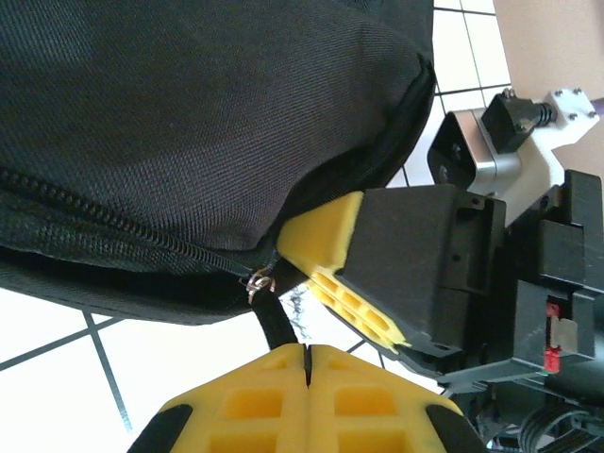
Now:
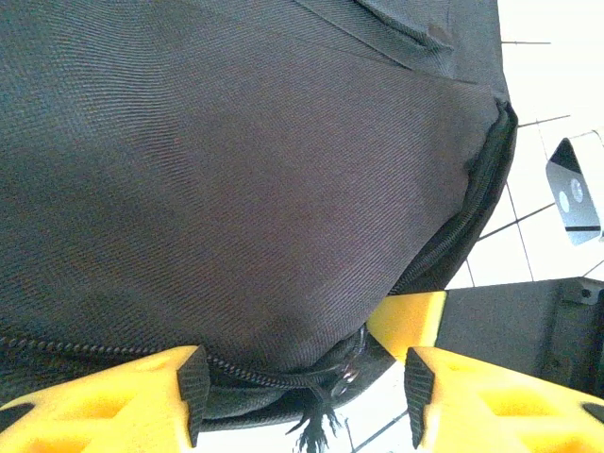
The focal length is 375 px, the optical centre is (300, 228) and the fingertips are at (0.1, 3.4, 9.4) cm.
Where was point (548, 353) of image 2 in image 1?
[450, 244]
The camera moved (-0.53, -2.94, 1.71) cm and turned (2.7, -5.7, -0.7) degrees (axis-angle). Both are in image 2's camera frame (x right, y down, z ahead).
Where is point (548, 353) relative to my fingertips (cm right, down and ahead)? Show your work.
Match in image 1: (450, 244)
Lens distortion: small
With the camera's turn undone = (450, 244) rotated by (-2.7, 5.7, 0.7) degrees = (495, 265)
Parallax in y = 265 - 353 = -88 px
Pixels from centre = 265 - 228 = 37 px
Depth = (focal length * move down - pixels from centre * move ahead) / parallax = (375 * (-2.94) - 37 * 1.71) / (-88) = (-1102.5 - 63.27) / (-88) = -1165.77 / (-88) = 13.2 cm
Right of the camera ~ 8.9 cm
Down from the camera ~ 4.5 cm
Offset = (right, down, depth) - fingertips = (8.9, 4.5, 13.2) - (0.1, 3.4, 9.4) = (8.8, 1.1, 3.8) cm
Would closing now pinch that exact spot? no
